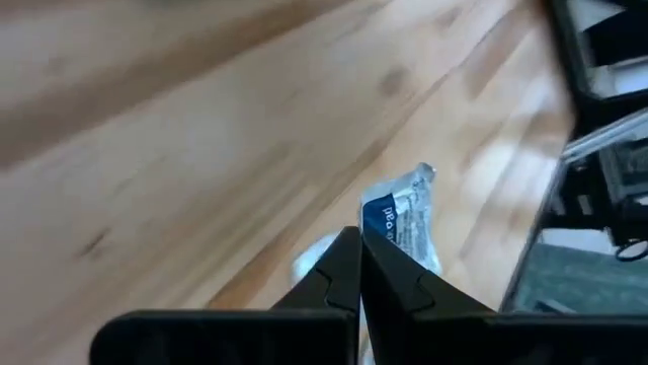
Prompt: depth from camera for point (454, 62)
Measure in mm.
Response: Around 311 mm.

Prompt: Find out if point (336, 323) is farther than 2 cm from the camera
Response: Yes.

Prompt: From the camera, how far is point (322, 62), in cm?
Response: Around 20.7 cm.

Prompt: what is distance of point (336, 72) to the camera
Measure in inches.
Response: Around 8.4 in.

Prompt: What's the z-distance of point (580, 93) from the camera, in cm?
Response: Around 51.7 cm.

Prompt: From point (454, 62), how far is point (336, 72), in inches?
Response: Around 6.2 in.

